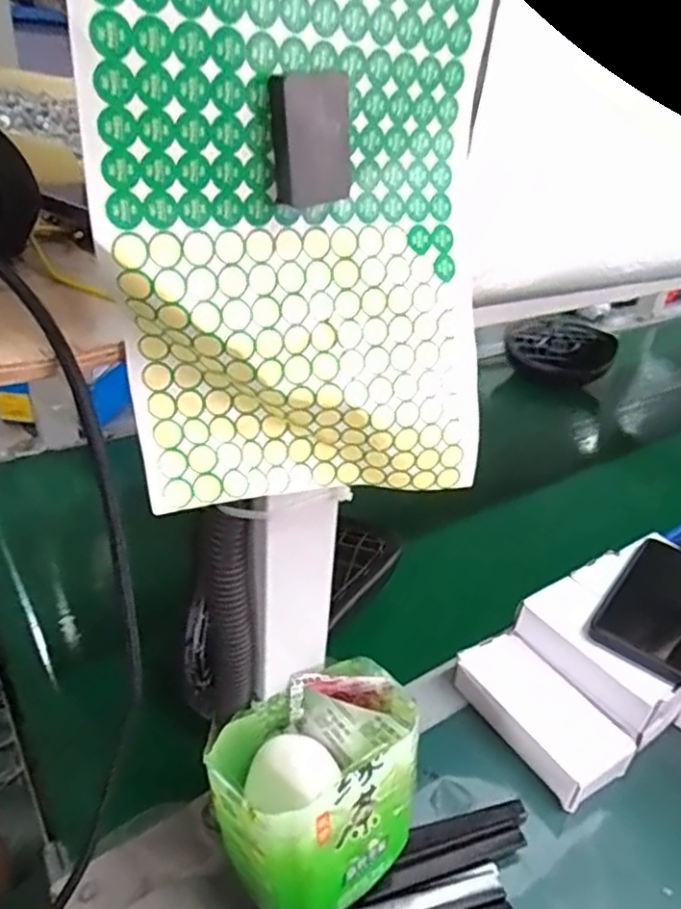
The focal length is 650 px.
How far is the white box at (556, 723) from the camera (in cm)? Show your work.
Edges: (479, 644), (605, 786)
Physical size ≈ 14.4 cm
Size in the image = √((605 - 479)² + (786 - 644)²) = 190 px
Depth = focal length · physical size / size in the image = 650 · 14.4 / 190 = 49.3 cm
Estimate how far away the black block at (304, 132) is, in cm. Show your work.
Edges: (306, 72), (312, 208)
Physical size ≈ 4.6 cm
Size in the image = √((312 - 306)² + (208 - 72)²) = 136 px
Depth = focal length · physical size / size in the image = 650 · 4.6 / 136 = 22.0 cm
